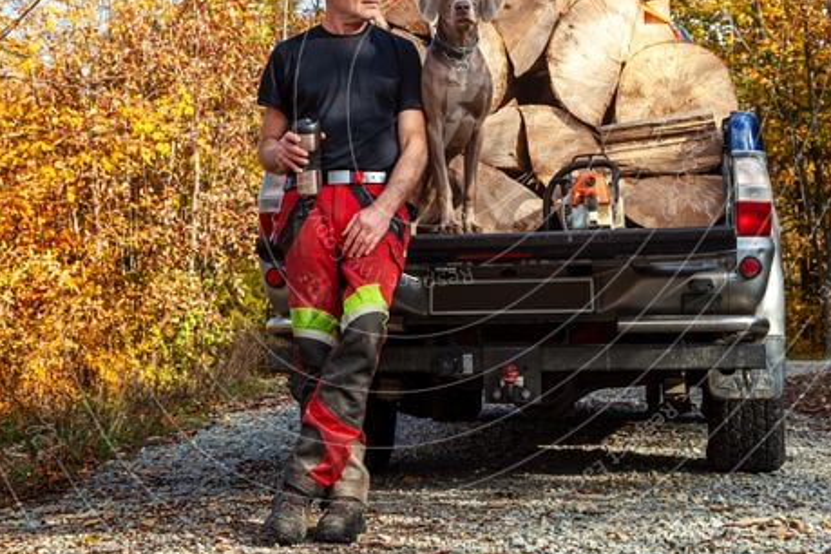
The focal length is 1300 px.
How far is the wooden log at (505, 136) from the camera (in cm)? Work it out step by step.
Opposite edges: (511, 101), (516, 172)
Real size ~ 35.5 cm
Size in the image = sqrt((516 - 511)**2 + (172 - 101)**2) = 71 px
Distance = focal length * real size / size in the image = 1300 * 35.5 / 71 = 650.0 cm
